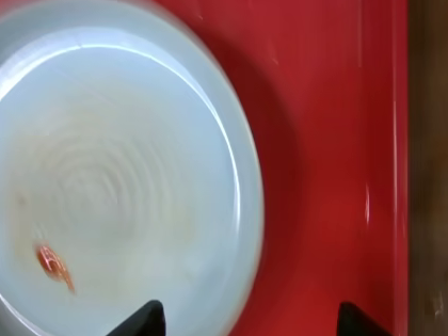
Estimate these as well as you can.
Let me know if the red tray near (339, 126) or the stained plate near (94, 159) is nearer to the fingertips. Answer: the red tray
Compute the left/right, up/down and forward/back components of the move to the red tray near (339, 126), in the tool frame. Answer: right by 3.8 cm, up by 3.4 cm, forward by 7.5 cm
